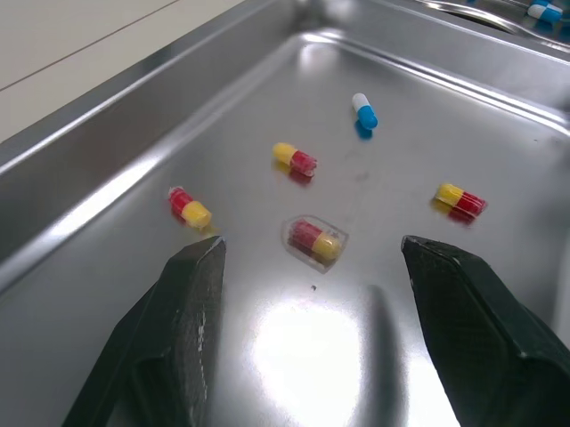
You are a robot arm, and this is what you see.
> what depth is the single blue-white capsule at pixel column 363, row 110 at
about 6.5 inches
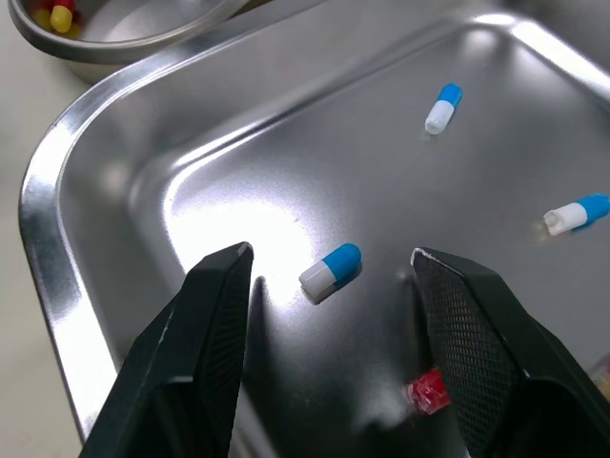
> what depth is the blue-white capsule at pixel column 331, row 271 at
about 4.3 inches
